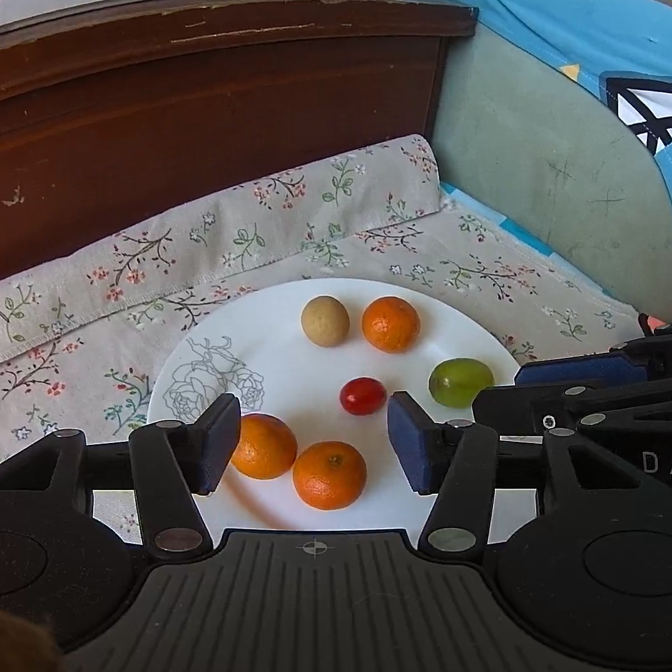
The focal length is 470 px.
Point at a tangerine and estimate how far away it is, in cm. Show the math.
Position in the image: (390, 323)
Opposite edges: (366, 309), (415, 339)
Size in pixels = sqrt((415 - 366)^2 + (339 - 309)^2) = 57 px
Physical size ≈ 3.3 cm
Depth = focal length * physical size / size in pixels = 470 * 3.3 / 57 = 27.2 cm
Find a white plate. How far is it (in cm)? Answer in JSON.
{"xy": [251, 348], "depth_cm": 25.9}
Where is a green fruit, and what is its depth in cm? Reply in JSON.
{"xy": [457, 382], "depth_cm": 22.5}
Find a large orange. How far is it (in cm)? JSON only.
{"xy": [331, 472], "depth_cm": 18.2}
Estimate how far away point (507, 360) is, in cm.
25.5
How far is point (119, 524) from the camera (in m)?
0.181
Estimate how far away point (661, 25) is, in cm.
22.7
